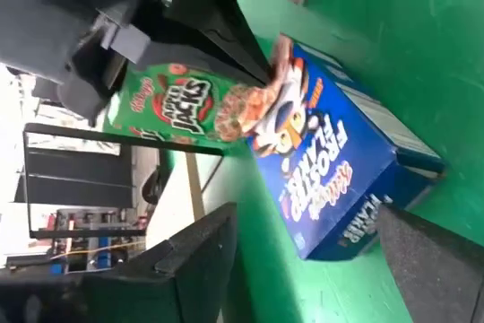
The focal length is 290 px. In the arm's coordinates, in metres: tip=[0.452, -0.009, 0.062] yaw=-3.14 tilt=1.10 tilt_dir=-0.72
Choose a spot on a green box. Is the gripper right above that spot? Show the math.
Green box: pixel (182, 98)
Going straight down, the gripper lands at: (366, 219)
Gap right in the picture ≈ -0.116 m
Gap up in the picture ≈ 0.095 m
Picture right, in the arm's axes = (cos(yaw), sin(yaw)) = (cos(-3.14), sin(-3.14)) = (-1.000, -0.002)
Picture up, in the arm's axes = (-sin(yaw), cos(yaw)) = (0.002, -1.000)
Move = gap right × picture right + gap up × picture up = -0.116 × (-1.000, -0.002) + 0.095 × (0.002, -1.000) = (0.116, -0.095) m
New position = tip + move = (0.452, -0.009) + (0.116, -0.095) = (0.568, -0.104) m
Length of the move = √(0.116² + (-0.095)²) = 0.150 m
Lined up (within 0.02 m)? 0.150 ≥ 0.02, so no
